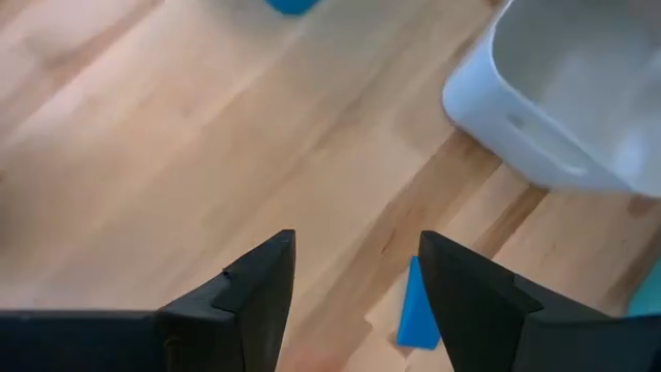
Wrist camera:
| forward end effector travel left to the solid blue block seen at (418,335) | 4 inches. |
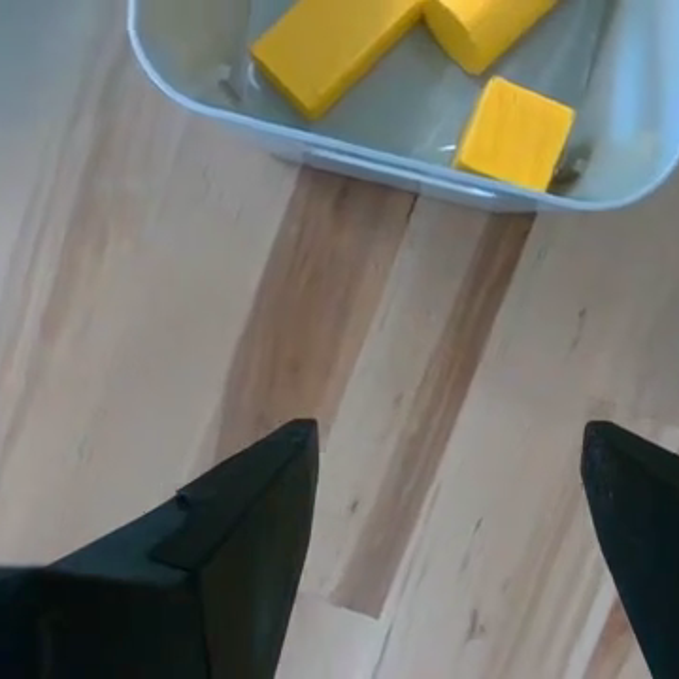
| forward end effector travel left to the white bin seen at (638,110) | 4 inches. |
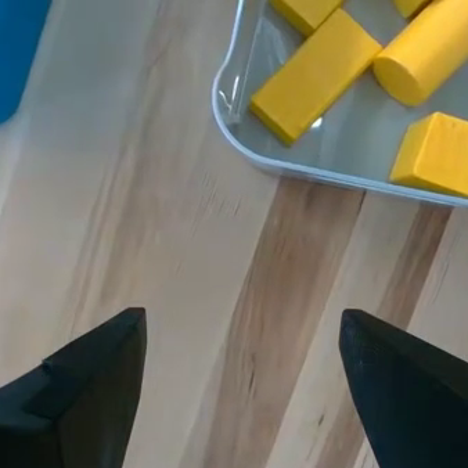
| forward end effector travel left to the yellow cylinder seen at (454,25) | 5 inches. |
